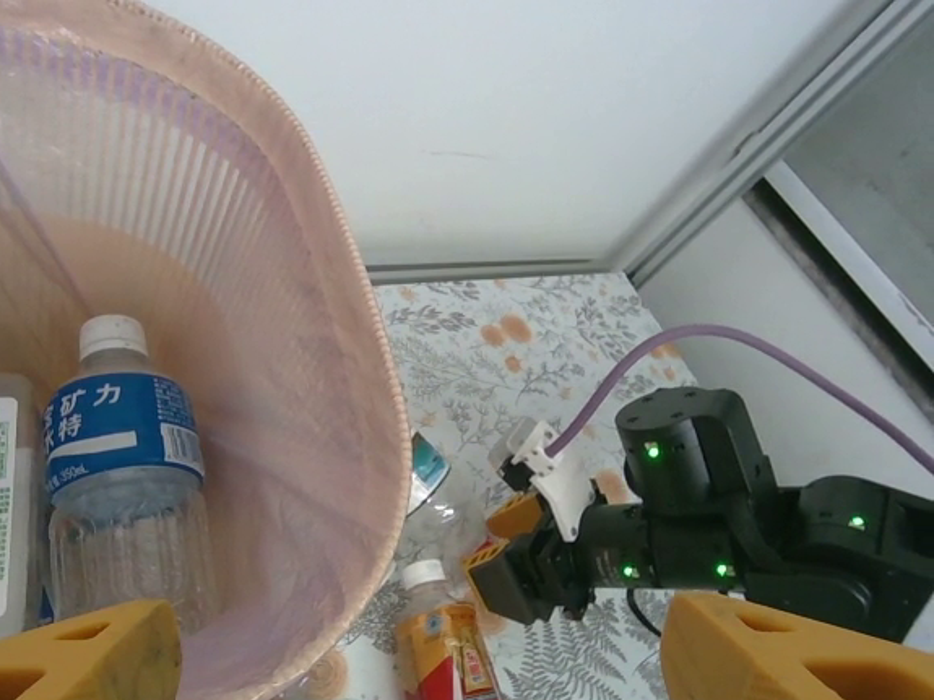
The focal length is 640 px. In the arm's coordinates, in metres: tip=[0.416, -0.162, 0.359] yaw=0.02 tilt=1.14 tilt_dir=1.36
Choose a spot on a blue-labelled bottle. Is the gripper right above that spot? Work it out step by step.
Blue-labelled bottle: pixel (122, 471)
Going straight down, the gripper lands: below the picture
Error right in the picture ≈ -0.052 m
Error up in the picture ≈ 0.101 m
Picture right, in the arm's axes = (cos(yaw), sin(yaw)) = (cos(0.02), sin(0.02)) = (1.000, 0.020)
Picture up, in the arm's axes = (-sin(yaw), cos(yaw)) = (-0.020, 1.000)
Move = error right × picture right + error up × picture up = -0.052 × (1.000, 0.020) + 0.101 × (-0.020, 1.000) = (-0.054, 0.100) m
New position = tip + move = (0.416, -0.162) + (-0.054, 0.100) = (0.362, -0.062) m
Distance to move = √((-0.054)² + 0.100²) = 0.114 m
Lined up (within 0.02 m)? 0.114 ≥ 0.02, so no
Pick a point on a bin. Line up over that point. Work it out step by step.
Bin: pixel (301, 374)
Going straight down, the gripper lands: below the picture
Error right in the picture ≈ -0.001 m
Error up in the picture ≈ 0.117 m
Picture right, in the arm's axes = (cos(yaw), sin(yaw)) = (cos(0.02), sin(0.02)) = (1.000, 0.020)
Picture up, in the arm's axes = (-sin(yaw), cos(yaw)) = (-0.020, 1.000)
Move = error right × picture right + error up × picture up = -0.001 × (1.000, 0.020) + 0.117 × (-0.020, 1.000) = (-0.003, 0.117) m
New position = tip + move = (0.416, -0.162) + (-0.003, 0.117) = (0.413, -0.045) m
Distance to move = √((-0.003)² + 0.117²) = 0.117 m
Lined up already (within 0.02 m)? 0.117 ≥ 0.02, so no
